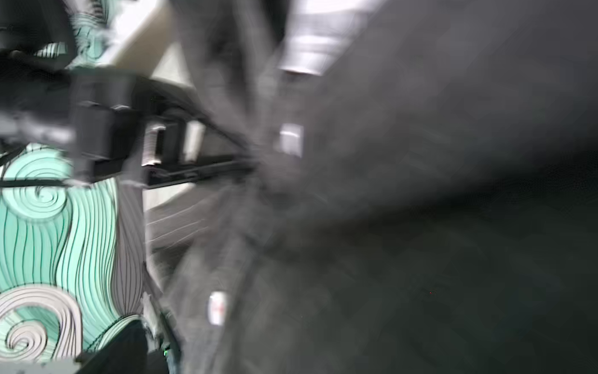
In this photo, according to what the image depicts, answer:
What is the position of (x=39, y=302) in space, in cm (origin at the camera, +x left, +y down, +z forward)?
(56.0, 23.3, 57.3)

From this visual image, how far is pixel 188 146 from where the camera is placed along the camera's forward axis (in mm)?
192

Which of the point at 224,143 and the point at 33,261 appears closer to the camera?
the point at 224,143

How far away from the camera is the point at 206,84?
0.524ft

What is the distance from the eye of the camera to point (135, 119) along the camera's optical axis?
0.519ft

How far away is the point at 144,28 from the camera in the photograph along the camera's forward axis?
6.42 inches

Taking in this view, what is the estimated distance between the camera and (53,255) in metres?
0.577

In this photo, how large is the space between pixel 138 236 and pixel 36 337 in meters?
0.276

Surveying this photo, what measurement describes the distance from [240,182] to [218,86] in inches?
2.45

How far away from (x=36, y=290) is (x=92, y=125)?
2.171 ft

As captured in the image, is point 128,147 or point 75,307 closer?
point 128,147

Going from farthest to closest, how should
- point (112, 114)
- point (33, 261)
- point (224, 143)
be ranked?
point (33, 261), point (224, 143), point (112, 114)

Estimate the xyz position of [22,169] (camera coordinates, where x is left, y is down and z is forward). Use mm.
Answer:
(558, -32, 521)

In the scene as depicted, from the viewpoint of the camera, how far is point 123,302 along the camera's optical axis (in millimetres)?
673

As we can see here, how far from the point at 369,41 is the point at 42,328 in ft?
2.740

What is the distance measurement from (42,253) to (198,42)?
676mm

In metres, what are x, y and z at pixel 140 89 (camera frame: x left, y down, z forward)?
(0.089, -0.052, 0.151)

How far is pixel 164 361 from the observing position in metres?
0.433

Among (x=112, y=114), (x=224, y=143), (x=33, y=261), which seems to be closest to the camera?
(x=112, y=114)

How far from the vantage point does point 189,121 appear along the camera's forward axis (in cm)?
17.9

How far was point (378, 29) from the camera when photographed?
0.251 ft

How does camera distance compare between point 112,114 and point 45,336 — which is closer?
point 112,114

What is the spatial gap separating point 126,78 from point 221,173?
0.252ft
